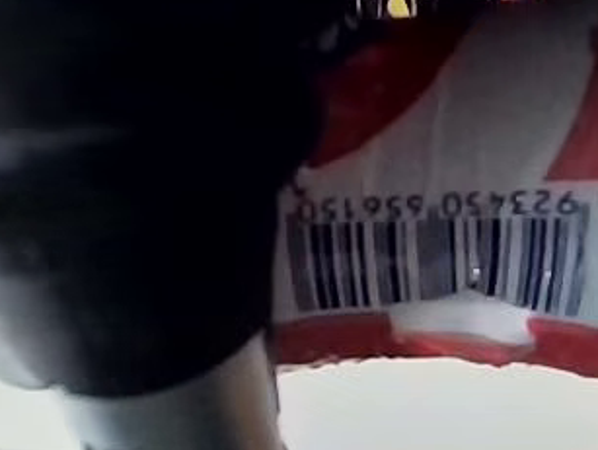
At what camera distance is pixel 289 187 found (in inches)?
3.49

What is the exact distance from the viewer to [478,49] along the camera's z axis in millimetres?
82

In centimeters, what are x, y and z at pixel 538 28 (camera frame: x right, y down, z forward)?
(3.2, -2.6, 7.8)

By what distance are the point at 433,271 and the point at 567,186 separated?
22 millimetres

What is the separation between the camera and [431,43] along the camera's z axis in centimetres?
8.5

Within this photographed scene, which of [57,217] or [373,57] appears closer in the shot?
[57,217]

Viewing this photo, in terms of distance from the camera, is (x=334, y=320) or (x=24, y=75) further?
(x=334, y=320)

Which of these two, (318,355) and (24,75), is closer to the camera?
(24,75)

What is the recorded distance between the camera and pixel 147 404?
79 millimetres

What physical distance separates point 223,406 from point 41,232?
0.034 metres

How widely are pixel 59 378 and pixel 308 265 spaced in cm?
3.7

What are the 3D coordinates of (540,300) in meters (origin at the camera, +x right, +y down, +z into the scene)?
(0.034, 0.011, 0.082)

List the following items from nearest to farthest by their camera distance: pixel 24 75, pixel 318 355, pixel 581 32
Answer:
pixel 24 75, pixel 581 32, pixel 318 355

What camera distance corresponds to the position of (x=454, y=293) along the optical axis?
0.085m

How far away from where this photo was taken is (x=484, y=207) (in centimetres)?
8.0

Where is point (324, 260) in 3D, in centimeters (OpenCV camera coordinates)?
(0.4, 0.5, 9.1)

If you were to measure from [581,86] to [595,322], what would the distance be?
3.3 centimetres

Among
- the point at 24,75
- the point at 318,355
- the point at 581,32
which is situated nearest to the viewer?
the point at 24,75

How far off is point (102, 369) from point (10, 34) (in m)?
0.041

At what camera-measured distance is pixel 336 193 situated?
0.087m

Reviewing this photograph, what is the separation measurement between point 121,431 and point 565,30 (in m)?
0.080

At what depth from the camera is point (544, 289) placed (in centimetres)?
8.1

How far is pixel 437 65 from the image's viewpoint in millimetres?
85
